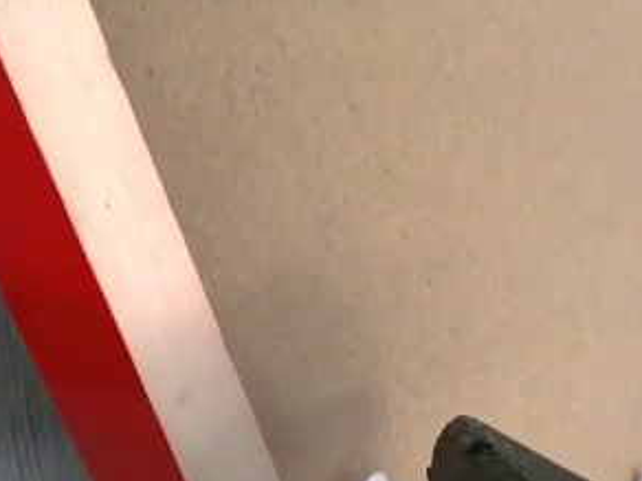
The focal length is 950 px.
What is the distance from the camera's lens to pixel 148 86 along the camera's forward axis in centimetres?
13.0

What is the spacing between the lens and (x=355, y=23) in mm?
173

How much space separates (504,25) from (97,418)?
140 mm

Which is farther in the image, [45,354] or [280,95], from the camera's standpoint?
[280,95]

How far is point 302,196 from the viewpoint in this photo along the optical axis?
0.16 m

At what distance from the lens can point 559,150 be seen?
0.782ft

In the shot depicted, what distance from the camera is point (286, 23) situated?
157mm

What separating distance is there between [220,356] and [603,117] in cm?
17.3

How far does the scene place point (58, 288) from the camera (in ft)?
0.36

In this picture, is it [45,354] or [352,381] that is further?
[352,381]

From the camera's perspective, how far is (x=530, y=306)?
223 mm

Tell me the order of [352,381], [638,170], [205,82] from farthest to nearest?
[638,170] > [352,381] > [205,82]

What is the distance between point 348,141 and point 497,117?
57 mm

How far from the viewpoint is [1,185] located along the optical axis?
0.348 ft

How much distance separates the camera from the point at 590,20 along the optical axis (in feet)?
0.84

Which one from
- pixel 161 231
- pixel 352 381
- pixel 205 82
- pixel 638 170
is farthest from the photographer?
pixel 638 170

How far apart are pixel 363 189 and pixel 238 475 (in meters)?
0.07

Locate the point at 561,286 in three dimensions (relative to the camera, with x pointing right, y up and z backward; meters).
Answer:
(0.056, -0.012, -0.236)

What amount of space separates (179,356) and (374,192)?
0.07m

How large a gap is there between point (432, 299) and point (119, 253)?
93 mm

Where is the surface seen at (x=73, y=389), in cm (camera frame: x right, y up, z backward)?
(-3.1, -1.9, -11.7)

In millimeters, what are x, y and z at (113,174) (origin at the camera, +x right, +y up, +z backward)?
(-24, 7, -107)
